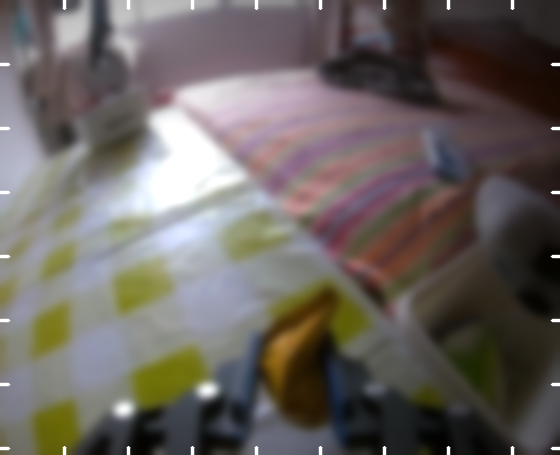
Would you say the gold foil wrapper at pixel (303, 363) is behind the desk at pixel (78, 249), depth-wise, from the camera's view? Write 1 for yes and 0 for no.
0

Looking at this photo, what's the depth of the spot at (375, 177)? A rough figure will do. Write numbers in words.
three hundred twenty-five millimetres

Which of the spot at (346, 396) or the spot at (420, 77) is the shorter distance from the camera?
the spot at (346, 396)

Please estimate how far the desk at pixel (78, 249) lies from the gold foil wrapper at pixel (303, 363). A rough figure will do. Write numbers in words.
three hundred seventeen millimetres

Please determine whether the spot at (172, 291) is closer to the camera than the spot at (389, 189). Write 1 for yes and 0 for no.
1

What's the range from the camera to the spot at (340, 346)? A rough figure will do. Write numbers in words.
one hundred sixty-seven millimetres

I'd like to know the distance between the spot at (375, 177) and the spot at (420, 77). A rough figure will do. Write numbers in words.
seven hundred forty-eight millimetres

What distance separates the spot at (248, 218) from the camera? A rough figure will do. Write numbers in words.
two hundred eighty-eight millimetres

